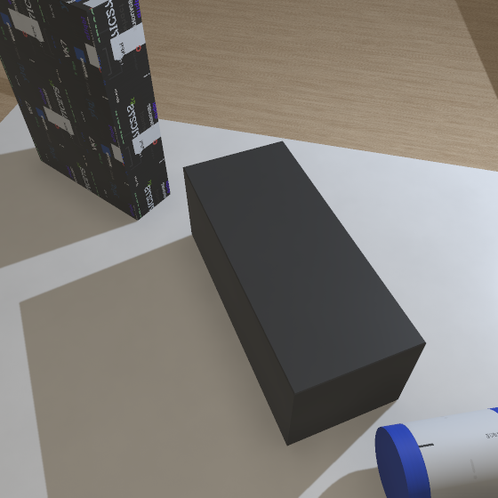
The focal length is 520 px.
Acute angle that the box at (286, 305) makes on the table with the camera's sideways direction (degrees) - 68 deg
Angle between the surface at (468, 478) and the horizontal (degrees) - 37 deg
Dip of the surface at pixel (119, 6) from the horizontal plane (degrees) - 90 deg
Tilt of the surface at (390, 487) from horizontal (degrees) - 90 deg
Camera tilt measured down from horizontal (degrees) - 50 deg
